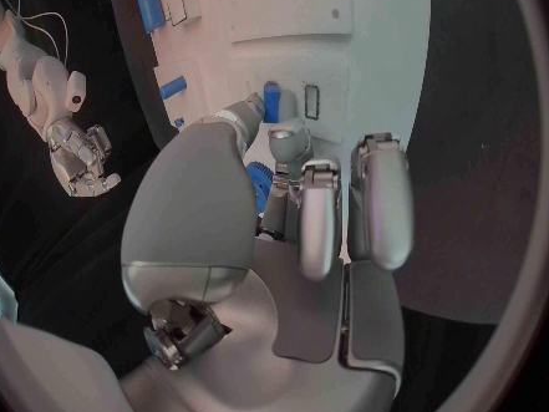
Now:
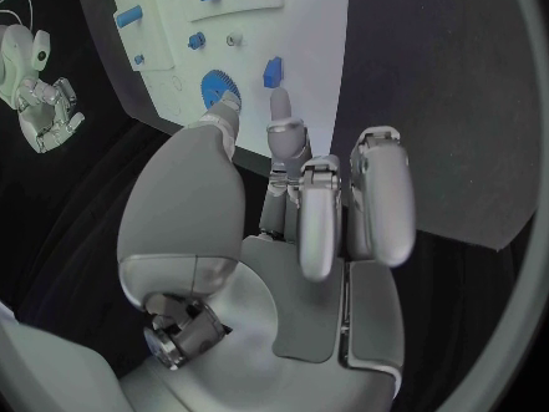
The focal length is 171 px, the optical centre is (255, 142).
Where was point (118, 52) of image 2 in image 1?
[156, 99]
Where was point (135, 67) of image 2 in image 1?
[173, 124]
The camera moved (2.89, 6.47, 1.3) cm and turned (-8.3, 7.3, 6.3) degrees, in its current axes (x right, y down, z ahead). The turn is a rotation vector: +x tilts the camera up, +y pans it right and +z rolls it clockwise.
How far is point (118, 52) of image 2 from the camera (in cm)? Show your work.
In image 1: (156, 99)
Lens distortion: too large to triangulate
Estimated depth ≈ 29.8 cm
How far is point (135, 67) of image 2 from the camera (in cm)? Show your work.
In image 1: (173, 124)
Lens distortion: too large to triangulate
Estimated depth ≈ 27.2 cm
